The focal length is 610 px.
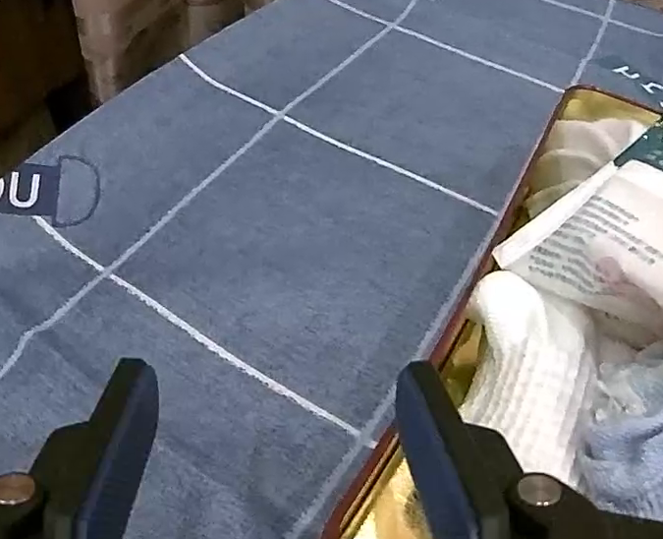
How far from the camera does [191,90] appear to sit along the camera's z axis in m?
0.304

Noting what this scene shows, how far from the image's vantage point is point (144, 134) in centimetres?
28.3

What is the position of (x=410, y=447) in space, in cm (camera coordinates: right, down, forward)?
(1.5, 3.3, 10.8)

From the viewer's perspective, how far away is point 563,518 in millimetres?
74

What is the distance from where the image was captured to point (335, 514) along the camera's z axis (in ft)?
0.430

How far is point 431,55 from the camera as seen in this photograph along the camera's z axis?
13.70 inches

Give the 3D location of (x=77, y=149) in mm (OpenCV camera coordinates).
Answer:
(-123, -57, 270)

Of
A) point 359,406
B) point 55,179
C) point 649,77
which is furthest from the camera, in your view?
point 649,77

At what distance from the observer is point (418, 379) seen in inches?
4.37

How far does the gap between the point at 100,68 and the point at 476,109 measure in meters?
0.473

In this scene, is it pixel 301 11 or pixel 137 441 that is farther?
pixel 301 11

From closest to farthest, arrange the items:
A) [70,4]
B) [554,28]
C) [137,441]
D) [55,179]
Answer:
1. [137,441]
2. [55,179]
3. [554,28]
4. [70,4]

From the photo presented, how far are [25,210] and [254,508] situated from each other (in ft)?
0.549

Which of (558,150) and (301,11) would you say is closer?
(558,150)

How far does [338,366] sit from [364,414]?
0.021 metres

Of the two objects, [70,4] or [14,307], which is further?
[70,4]

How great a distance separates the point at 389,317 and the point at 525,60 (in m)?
0.216

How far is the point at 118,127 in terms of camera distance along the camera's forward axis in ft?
0.924

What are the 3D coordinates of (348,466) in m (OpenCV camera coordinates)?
(0.006, 0.064, 0.189)

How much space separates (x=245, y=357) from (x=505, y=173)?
155 mm

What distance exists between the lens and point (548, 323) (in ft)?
0.555

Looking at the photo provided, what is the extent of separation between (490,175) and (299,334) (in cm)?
12.7

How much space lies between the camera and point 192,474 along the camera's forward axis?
0.183m
